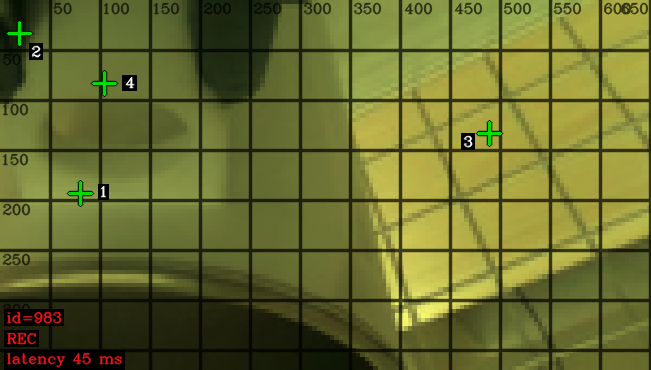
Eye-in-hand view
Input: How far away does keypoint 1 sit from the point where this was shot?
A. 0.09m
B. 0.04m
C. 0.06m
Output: A
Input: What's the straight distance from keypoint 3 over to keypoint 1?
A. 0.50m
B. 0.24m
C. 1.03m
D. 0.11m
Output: B
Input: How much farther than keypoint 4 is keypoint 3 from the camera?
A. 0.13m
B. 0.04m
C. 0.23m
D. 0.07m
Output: C
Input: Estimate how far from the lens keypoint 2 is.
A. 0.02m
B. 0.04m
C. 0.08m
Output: C
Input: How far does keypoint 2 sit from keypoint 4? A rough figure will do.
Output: 0.01m
